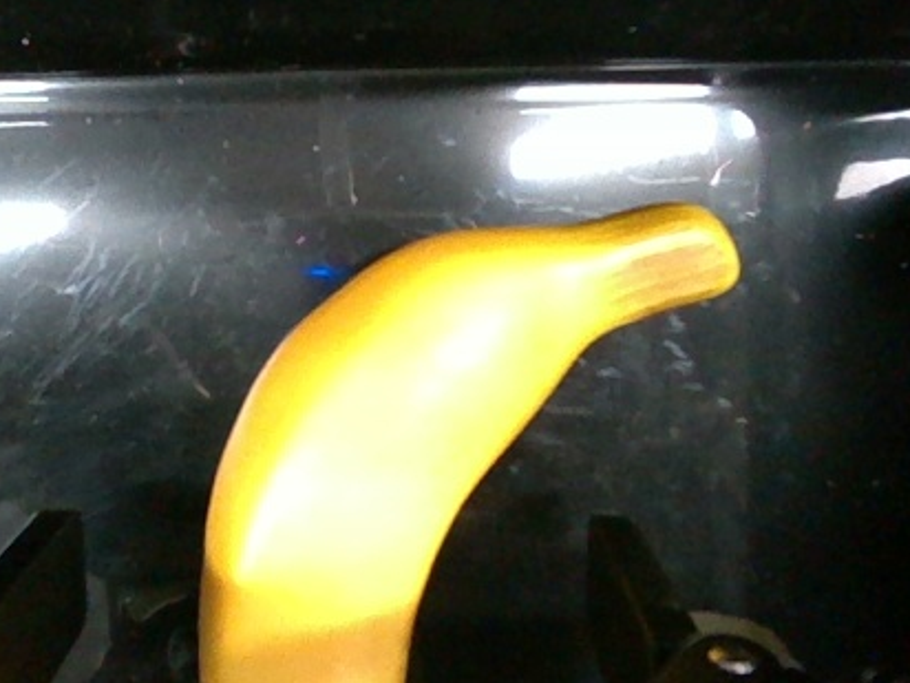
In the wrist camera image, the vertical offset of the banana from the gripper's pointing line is 1.7 inches up.
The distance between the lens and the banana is 4.9 inches.
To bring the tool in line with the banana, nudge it right.
